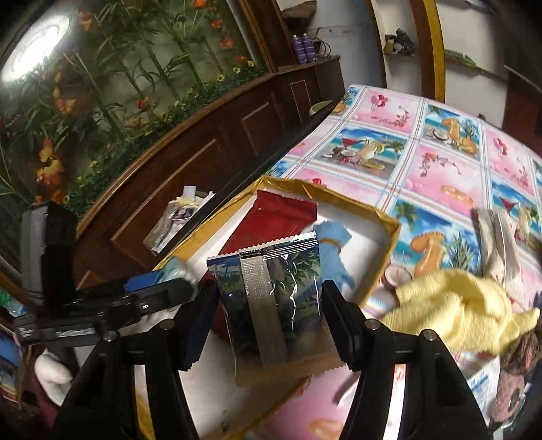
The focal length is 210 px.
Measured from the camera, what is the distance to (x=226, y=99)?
862mm

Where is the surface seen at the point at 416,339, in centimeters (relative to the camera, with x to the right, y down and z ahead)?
(6.3, 4.7, 6.3)

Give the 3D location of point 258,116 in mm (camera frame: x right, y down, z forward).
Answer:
(-58, -636, 1051)

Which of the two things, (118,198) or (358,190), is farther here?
(118,198)

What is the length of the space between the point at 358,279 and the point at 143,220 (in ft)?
2.944

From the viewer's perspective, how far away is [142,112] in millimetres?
674

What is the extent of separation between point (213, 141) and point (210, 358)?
957mm

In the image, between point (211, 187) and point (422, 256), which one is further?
point (211, 187)

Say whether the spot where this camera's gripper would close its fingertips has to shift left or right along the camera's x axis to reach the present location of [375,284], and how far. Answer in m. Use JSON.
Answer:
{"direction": "right", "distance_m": 0.075}

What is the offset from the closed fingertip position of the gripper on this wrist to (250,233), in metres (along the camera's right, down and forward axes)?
(-0.020, -0.033, 0.090)

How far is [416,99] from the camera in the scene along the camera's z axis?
297mm

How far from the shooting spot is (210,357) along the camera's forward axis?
170 mm

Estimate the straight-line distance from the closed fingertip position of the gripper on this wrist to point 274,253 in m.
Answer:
0.032

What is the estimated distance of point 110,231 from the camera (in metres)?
0.697

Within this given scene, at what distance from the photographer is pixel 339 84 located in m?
1.232

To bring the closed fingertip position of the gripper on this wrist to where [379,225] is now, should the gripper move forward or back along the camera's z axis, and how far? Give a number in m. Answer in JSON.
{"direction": "forward", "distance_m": 0.040}

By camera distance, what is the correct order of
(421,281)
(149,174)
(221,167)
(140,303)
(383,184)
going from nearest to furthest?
(140,303), (421,281), (383,184), (149,174), (221,167)

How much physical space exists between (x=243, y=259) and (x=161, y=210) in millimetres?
890

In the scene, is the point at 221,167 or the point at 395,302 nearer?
the point at 395,302

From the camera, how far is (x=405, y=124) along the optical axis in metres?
0.290

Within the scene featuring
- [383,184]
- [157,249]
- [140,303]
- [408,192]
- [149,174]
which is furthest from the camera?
[149,174]

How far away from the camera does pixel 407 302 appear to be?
13.5 cm

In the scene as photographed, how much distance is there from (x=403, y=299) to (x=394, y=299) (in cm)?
1.4

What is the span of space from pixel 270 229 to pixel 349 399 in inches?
7.06

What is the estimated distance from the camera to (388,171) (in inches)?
9.68

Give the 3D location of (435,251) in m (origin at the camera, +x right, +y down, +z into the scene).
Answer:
(0.170, 0.023, 0.163)

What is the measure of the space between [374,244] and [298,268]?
12.2 centimetres
